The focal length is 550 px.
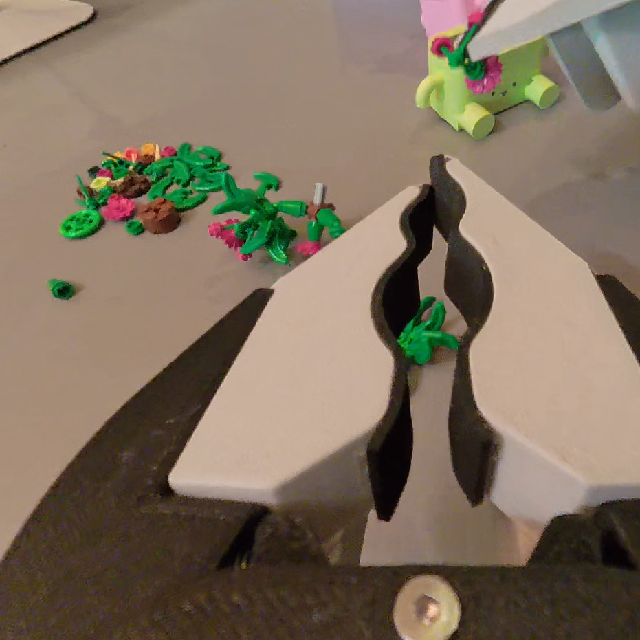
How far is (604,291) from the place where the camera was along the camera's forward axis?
0.086 metres

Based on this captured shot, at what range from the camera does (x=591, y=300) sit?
85 millimetres

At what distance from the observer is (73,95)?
39.6cm

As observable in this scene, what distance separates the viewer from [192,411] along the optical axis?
81mm

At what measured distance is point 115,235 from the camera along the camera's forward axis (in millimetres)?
295

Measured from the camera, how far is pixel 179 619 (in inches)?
2.29

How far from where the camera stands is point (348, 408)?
0.077 meters

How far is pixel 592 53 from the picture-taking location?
18.5 cm
